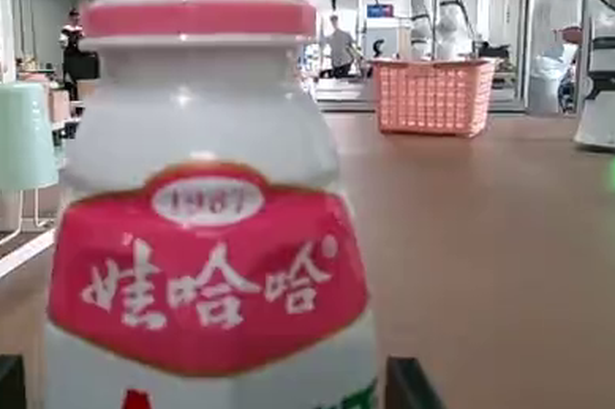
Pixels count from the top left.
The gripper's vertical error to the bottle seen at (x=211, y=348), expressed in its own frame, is 34 mm up.
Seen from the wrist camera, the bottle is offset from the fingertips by 5 mm to the right.
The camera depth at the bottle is 86 mm.
